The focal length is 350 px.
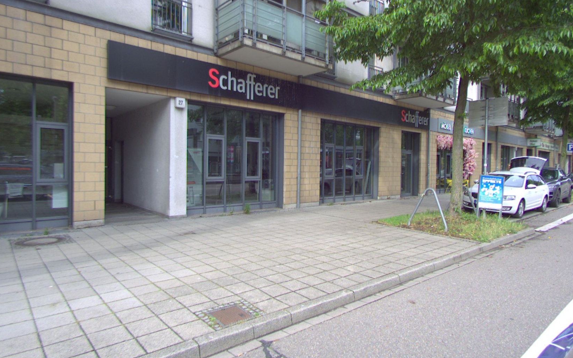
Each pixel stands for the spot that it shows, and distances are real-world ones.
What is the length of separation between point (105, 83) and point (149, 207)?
11.8ft

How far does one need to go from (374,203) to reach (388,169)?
2.42 metres

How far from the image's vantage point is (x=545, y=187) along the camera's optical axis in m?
13.0

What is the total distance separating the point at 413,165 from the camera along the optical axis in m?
17.1

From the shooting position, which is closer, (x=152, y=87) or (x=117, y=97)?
(x=152, y=87)

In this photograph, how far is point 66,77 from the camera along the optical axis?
7035mm

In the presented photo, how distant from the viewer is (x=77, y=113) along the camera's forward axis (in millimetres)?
7202

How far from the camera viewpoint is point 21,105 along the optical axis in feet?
33.5

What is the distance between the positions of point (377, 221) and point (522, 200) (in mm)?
5695

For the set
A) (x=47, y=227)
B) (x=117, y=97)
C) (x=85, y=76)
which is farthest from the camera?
(x=117, y=97)

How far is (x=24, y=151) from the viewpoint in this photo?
22.9 feet

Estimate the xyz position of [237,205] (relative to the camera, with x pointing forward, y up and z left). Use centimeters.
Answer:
(1042, -77, 147)

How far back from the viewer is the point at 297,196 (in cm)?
1140

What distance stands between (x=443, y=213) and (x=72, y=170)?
31.0ft

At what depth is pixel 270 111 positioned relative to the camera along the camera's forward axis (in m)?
11.0

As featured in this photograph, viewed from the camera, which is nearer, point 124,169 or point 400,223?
point 400,223

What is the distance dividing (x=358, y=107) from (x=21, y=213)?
35.9 ft

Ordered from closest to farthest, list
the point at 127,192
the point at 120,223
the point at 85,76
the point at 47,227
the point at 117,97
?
1. the point at 47,227
2. the point at 85,76
3. the point at 120,223
4. the point at 117,97
5. the point at 127,192

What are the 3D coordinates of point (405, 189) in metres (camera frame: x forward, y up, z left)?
(18.36, -0.51, -6.24)

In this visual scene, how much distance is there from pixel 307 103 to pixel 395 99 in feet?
18.6

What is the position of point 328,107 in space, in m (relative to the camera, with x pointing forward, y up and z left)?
(12.20, 2.42, -1.46)

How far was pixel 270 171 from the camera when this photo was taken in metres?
11.7

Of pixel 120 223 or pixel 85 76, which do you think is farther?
pixel 120 223
